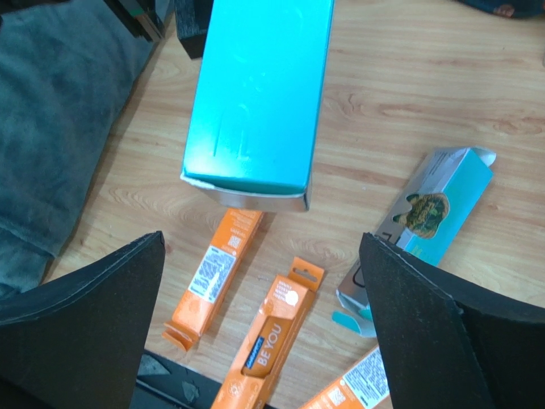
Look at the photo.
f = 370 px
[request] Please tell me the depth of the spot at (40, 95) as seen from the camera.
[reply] 16.7 inches.
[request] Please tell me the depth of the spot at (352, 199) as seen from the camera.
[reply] 16.6 inches.
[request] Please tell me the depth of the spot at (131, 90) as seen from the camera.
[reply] 22.4 inches.
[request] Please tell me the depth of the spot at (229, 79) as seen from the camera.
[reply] 4.1 inches.
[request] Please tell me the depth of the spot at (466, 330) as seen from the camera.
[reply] 2.8 inches.
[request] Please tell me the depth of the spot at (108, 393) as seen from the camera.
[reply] 3.9 inches.
